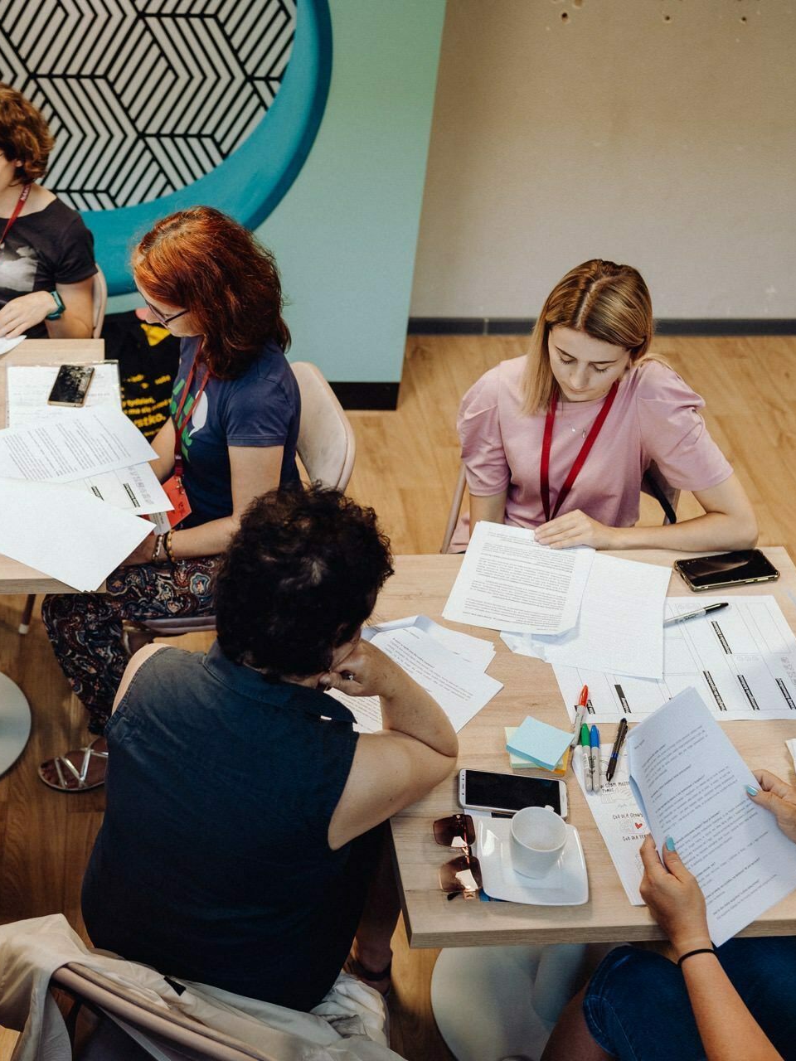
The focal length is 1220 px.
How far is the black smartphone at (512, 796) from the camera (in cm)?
182.0
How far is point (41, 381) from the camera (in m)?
2.771
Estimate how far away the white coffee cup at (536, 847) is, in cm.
171.0
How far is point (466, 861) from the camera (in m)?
1.724
